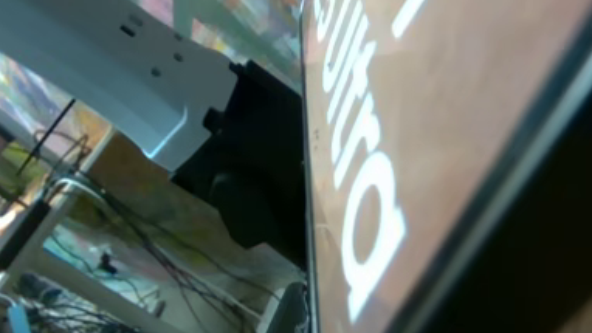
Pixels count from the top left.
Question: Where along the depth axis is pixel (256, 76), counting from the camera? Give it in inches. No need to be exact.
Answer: Somewhere near 12 inches.

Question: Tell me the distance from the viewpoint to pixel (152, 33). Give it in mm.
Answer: Depth: 275 millimetres.

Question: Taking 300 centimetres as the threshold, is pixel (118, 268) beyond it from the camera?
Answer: no

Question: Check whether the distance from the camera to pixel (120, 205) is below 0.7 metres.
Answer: no

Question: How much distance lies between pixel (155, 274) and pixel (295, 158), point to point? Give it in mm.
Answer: About 2205 millimetres.

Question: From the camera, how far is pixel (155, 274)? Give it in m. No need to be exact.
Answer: Maybe 2.36 metres.

